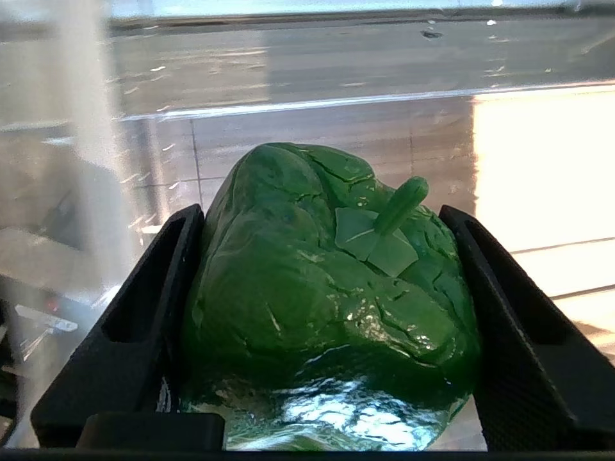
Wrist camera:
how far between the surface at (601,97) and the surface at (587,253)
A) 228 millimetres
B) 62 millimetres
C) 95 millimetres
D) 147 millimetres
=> D) 147 millimetres
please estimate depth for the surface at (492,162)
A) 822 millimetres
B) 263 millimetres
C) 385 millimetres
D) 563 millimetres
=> C) 385 millimetres
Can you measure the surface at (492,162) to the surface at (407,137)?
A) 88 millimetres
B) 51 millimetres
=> A) 88 millimetres
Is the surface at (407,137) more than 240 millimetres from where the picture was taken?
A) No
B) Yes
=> B) Yes
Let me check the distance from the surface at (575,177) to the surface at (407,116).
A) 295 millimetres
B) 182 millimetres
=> B) 182 millimetres
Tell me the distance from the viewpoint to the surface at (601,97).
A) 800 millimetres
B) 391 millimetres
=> B) 391 millimetres
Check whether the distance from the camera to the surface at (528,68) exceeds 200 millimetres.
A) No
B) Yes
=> B) Yes
